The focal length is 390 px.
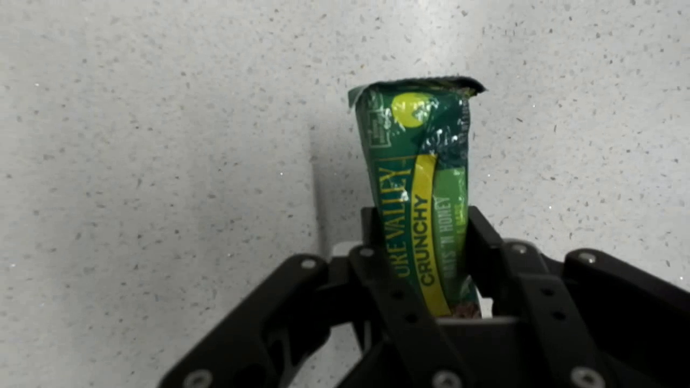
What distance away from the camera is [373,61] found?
204 millimetres

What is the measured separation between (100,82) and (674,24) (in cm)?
30.4

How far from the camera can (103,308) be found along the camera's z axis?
214 millimetres

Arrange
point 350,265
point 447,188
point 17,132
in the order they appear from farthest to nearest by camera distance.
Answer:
point 17,132 > point 447,188 > point 350,265

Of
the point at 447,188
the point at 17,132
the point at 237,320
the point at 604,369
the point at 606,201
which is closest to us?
the point at 604,369

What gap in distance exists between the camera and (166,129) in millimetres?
201

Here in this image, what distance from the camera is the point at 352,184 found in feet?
0.705

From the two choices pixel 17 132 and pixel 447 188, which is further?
pixel 17 132

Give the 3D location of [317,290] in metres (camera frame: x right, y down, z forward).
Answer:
(-0.009, 0.029, 0.115)

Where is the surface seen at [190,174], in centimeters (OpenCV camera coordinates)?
(-8.3, -0.8, 20.6)

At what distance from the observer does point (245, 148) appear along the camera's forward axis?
0.206 m

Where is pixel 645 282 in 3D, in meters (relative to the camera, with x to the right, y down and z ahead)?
(0.080, 0.025, 0.106)

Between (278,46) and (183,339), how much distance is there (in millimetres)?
169

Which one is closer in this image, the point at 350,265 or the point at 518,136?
the point at 350,265

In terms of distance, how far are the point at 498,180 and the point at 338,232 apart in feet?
0.312

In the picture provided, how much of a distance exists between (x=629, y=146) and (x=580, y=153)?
3.0cm

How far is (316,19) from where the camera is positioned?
0.650 ft

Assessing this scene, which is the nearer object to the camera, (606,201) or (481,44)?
(481,44)

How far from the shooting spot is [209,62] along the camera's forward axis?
0.646 ft

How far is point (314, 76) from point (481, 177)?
0.108m

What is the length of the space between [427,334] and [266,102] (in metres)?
0.155

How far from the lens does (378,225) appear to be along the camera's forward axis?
5.92 inches

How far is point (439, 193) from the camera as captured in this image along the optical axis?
0.142 meters
